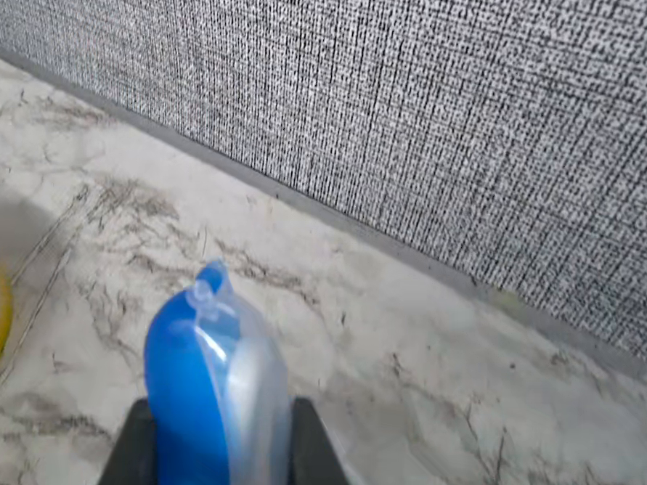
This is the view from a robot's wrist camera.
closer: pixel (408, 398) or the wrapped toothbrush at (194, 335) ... wrapped toothbrush at (194, 335)
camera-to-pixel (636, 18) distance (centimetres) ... 27
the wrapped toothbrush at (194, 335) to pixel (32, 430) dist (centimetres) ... 33
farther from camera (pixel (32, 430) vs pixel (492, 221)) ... pixel (492, 221)
